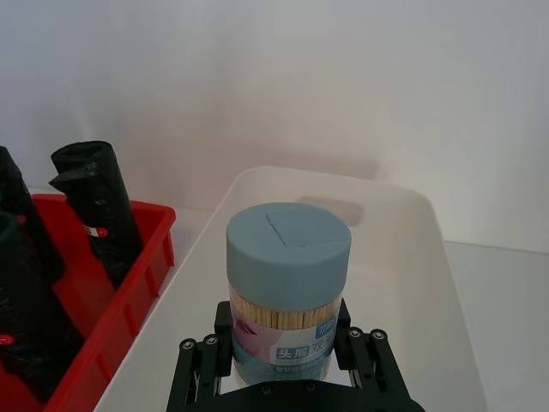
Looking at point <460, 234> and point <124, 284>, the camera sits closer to point <124, 284>.
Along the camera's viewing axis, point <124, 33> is 36 cm out.
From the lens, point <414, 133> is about 37 cm away.
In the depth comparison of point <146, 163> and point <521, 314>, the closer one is point <521, 314>.
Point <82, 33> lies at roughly 37 cm from the camera.
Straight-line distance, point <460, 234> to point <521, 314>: 11 cm.
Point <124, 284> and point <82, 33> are 28 cm apart.
